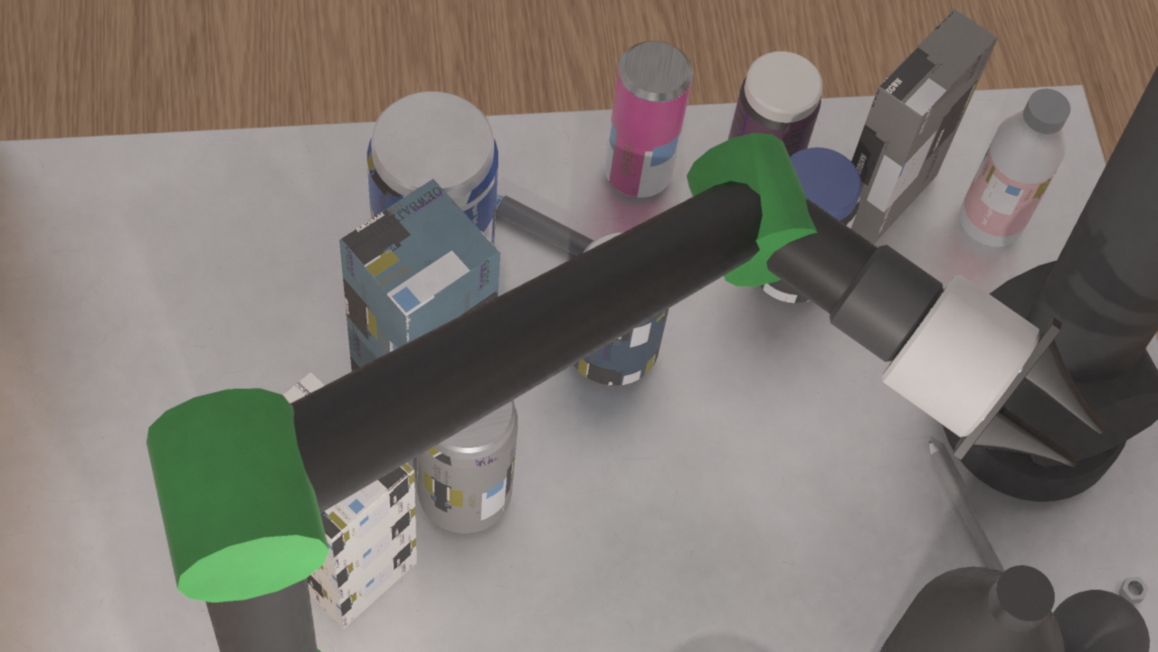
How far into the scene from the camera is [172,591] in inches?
47.55

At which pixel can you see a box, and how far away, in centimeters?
(916, 120), 122.5 centimeters

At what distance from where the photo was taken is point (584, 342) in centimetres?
87.8

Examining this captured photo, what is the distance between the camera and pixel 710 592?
4.047 ft

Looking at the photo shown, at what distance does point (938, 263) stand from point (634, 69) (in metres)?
0.29

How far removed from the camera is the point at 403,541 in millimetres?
1171

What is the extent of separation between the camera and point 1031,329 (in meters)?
1.00

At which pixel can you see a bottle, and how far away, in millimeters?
(1016, 170), 1295 millimeters

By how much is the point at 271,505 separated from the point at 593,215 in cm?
70.1

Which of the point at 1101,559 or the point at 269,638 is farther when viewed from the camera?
the point at 1101,559

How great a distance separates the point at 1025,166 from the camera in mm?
1289

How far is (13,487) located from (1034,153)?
74.9cm

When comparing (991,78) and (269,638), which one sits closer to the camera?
(269,638)

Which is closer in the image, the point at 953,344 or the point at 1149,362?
the point at 953,344

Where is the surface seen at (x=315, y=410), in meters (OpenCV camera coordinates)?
(-0.109, 0.035, 0.749)

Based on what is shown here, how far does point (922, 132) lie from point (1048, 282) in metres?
0.16

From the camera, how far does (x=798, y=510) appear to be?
126.7 centimetres

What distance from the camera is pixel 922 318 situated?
39.38 inches

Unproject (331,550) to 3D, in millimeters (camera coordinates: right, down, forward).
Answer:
(-148, 134, 1078)
